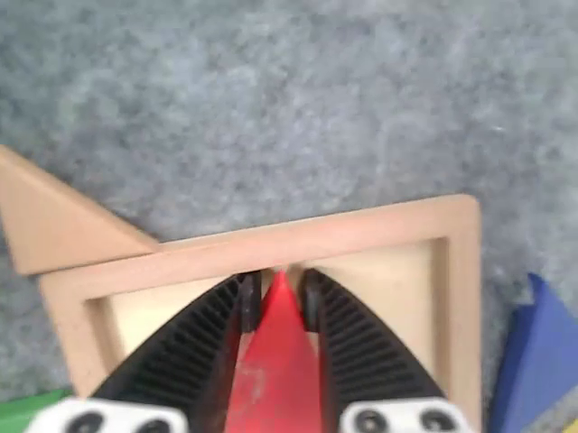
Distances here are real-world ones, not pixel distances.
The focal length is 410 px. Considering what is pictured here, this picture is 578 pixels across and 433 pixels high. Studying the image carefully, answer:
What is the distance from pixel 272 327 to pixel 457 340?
0.200ft

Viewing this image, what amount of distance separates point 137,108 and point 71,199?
2.9 centimetres

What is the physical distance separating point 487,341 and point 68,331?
13.3 cm

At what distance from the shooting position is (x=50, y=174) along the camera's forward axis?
0.109 metres

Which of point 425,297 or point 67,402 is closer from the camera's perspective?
point 67,402

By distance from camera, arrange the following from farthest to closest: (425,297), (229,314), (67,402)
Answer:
(425,297) > (229,314) > (67,402)

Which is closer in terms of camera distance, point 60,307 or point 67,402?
point 67,402

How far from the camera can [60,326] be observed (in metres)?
0.113

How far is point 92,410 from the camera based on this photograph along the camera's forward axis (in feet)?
0.233

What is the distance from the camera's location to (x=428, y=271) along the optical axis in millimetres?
130

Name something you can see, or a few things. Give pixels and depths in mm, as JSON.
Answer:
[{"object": "tray", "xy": [361, 225], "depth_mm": 117}, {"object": "tan triangle", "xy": [55, 225], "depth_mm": 107}]

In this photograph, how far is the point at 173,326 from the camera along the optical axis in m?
0.096

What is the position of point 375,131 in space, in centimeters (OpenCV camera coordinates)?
(2.3, -2.6, 12.1)

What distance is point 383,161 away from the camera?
123 millimetres

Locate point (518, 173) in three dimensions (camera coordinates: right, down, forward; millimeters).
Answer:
(68, -13, 127)

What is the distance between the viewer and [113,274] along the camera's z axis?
0.368 ft

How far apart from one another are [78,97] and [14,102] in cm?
1.6

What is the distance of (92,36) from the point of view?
10.3 centimetres
